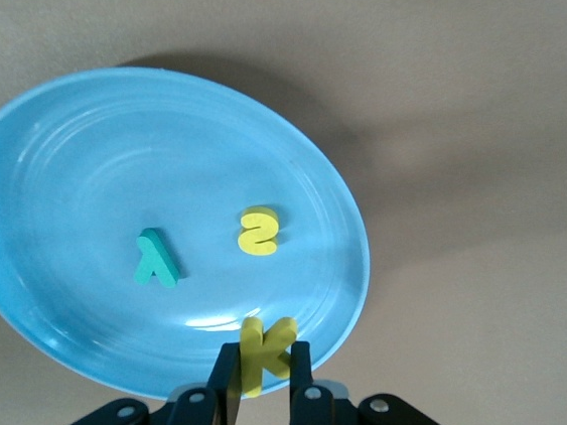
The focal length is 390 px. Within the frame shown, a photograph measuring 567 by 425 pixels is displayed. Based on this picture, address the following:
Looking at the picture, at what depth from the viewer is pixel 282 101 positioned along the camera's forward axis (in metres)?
0.173

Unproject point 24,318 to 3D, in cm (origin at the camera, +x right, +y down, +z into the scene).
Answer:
(-14.3, 5.9, 21.6)

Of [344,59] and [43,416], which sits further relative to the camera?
[43,416]

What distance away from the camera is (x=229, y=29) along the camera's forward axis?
0.522 feet

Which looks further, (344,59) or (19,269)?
(19,269)

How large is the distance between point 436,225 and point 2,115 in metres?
0.200

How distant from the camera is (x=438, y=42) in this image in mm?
158

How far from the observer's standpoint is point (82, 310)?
22.9 centimetres

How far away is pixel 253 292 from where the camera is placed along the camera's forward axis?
0.221 metres

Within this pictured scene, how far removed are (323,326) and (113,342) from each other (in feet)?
0.426

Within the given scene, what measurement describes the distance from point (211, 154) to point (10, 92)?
9.3cm

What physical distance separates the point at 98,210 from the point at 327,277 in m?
0.123

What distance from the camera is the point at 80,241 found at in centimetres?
20.8

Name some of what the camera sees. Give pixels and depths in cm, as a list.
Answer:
- blue plate (54, 172): 18.7 cm

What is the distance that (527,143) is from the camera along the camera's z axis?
0.176 meters

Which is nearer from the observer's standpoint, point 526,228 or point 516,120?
point 516,120

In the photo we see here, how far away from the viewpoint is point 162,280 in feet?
0.696

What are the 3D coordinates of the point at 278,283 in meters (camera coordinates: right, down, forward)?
(-0.003, 0.039, 0.216)
